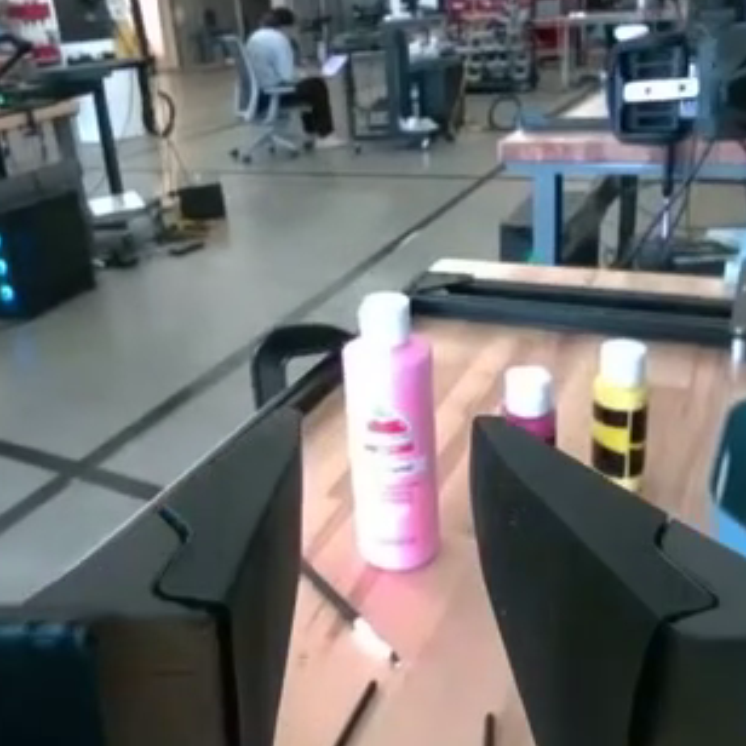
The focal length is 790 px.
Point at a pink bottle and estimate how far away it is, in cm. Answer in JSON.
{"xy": [391, 400], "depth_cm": 42.4}
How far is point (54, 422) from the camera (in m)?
2.541
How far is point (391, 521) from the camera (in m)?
0.450
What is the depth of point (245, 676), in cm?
6.7
